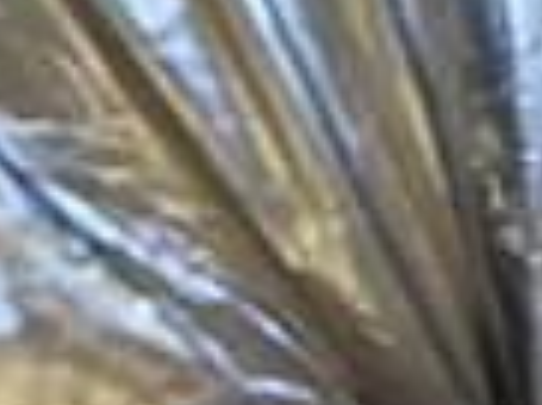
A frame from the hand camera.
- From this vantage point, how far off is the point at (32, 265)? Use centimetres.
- 7.8 cm or so.
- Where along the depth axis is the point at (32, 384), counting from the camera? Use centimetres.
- Estimated at 8.0 cm.
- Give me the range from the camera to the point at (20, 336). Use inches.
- I'd estimate 3.1 in.
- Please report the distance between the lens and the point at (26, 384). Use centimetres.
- The camera is 7.9 cm from the point at (26, 384).
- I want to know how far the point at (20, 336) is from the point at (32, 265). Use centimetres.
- I'd say 1.0 cm.
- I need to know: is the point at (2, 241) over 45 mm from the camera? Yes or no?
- Yes.
